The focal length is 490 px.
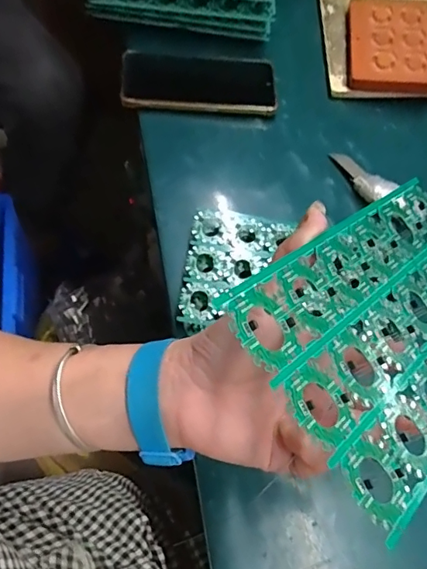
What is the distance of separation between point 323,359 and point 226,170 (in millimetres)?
365

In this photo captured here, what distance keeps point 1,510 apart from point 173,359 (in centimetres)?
26.4

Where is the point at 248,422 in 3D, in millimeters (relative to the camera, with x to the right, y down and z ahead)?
(19, 77, 260)

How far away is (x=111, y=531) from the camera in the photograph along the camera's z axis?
0.421m

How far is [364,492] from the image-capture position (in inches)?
7.24

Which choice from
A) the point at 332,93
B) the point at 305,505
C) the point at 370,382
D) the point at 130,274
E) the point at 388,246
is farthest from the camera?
the point at 130,274

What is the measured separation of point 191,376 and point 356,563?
21.6 cm

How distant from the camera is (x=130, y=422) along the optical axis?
0.264 m

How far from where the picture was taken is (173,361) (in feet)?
0.862

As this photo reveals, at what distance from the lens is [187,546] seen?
41.2cm

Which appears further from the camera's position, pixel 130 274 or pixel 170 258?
pixel 130 274

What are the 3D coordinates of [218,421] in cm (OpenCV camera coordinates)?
(0.3, 7.5, 25.4)

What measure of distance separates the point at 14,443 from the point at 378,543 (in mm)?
279

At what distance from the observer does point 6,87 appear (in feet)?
2.717

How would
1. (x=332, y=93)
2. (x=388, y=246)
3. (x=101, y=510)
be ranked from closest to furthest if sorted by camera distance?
1. (x=388, y=246)
2. (x=101, y=510)
3. (x=332, y=93)

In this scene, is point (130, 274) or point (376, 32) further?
point (130, 274)

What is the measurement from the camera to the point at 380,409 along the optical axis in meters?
0.213

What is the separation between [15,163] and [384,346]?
891 millimetres

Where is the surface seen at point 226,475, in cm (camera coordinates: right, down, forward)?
(1.0, 15.2, 36.4)

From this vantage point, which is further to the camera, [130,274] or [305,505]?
[130,274]

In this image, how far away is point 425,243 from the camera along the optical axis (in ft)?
0.987

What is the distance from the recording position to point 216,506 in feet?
1.146

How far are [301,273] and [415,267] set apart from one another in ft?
0.298
